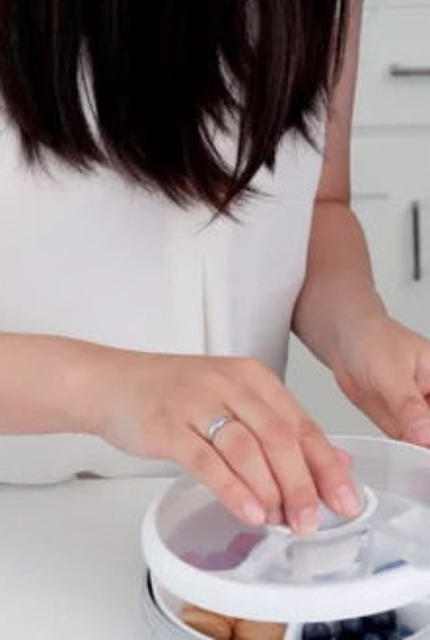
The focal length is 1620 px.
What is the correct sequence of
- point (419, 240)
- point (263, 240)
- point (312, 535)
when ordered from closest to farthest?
point (312, 535)
point (263, 240)
point (419, 240)

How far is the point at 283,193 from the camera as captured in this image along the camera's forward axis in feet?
4.03

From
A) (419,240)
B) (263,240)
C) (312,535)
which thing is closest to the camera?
(312,535)

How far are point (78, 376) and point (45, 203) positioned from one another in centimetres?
23

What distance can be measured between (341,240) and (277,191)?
0.10 m

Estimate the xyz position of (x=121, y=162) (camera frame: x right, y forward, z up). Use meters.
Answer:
(-0.06, 1.10, 0.11)

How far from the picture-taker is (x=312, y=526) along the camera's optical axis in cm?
82

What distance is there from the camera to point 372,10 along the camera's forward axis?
202cm

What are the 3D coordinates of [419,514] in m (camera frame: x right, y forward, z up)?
(0.12, 0.91, -0.11)

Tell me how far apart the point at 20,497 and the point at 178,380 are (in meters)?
0.22

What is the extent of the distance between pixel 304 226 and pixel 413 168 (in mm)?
935

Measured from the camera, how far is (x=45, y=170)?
1.11m

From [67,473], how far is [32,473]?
3 centimetres

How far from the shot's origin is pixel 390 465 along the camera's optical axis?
0.96 meters

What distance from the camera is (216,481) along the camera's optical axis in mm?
836

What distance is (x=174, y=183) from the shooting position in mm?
1110

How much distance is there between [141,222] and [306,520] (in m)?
0.40

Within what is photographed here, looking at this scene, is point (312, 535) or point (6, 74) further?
point (6, 74)

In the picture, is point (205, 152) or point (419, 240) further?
point (419, 240)

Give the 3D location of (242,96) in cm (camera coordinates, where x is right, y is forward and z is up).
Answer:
(2, 110, 15)

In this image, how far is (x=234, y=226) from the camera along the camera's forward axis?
1203mm

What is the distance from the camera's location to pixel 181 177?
1104mm

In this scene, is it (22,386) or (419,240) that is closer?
(22,386)
